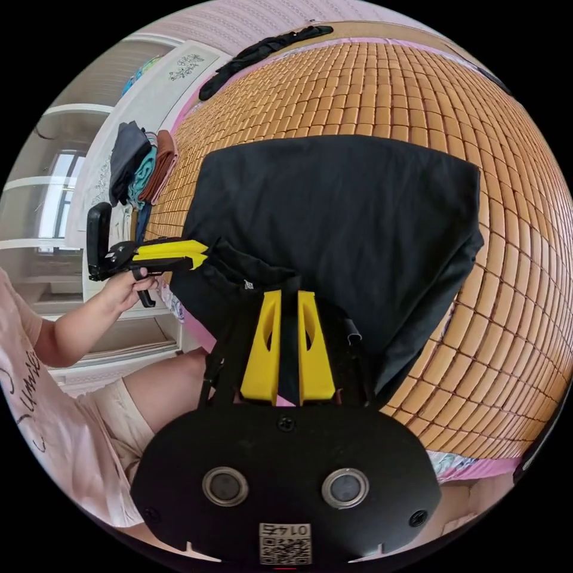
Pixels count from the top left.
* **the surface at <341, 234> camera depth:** 158 millimeters
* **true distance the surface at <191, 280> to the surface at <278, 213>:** 225 millimeters
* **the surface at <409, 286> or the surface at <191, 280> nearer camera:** the surface at <409, 286>
